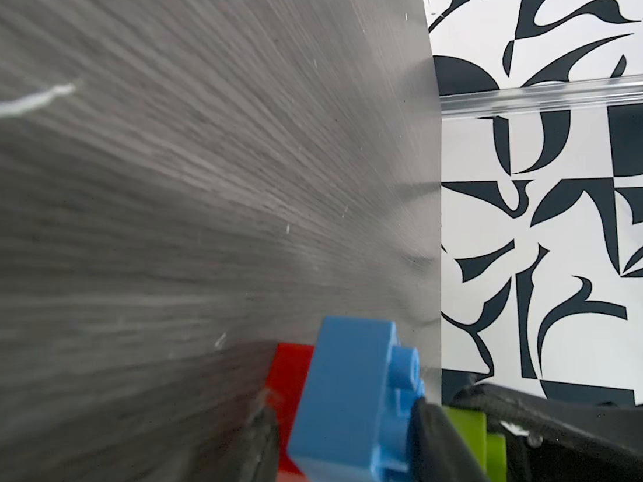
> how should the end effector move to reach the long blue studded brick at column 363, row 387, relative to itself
right 0.5 centimetres, up 1.8 centimetres, back 0.3 centimetres
